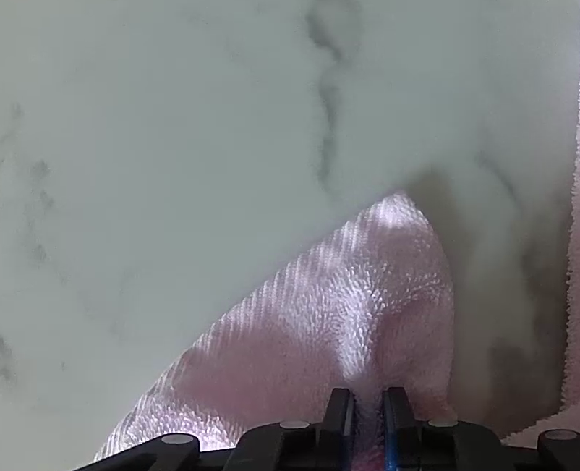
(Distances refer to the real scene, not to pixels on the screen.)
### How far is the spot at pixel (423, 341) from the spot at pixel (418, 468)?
2.0 in

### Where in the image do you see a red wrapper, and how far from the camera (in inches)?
can't see any red wrapper

